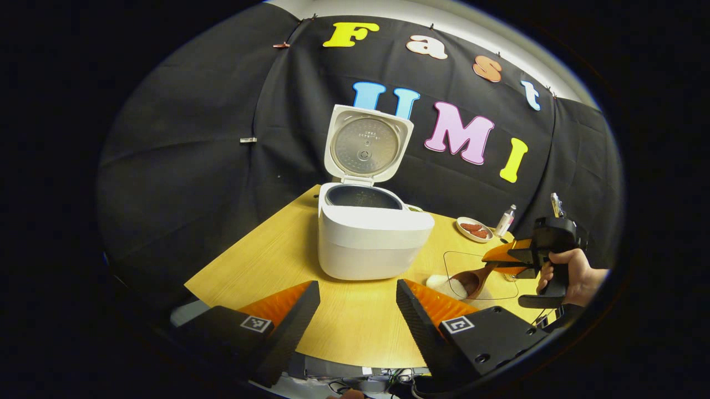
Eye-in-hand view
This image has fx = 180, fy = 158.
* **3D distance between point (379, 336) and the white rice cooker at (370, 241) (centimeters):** 21.6
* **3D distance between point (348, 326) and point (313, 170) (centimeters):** 85.1
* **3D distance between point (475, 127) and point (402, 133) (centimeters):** 57.8
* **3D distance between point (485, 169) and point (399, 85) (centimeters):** 68.2
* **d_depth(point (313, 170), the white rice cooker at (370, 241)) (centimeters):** 63.6
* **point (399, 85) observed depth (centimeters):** 69.4
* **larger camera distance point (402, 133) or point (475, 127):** point (475, 127)
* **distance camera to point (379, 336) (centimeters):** 24.0
